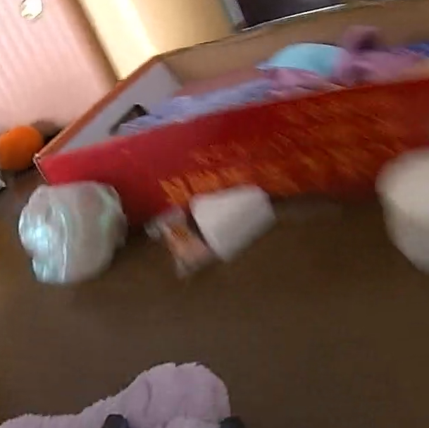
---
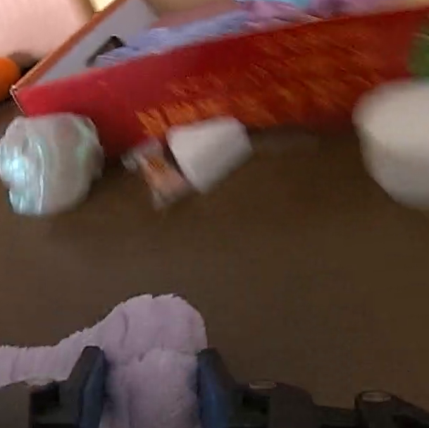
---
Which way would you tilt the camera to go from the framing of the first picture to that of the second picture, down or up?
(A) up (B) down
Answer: (B)
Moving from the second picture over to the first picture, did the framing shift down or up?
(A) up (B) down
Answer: (A)
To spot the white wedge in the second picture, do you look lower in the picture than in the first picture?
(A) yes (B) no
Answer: (B)
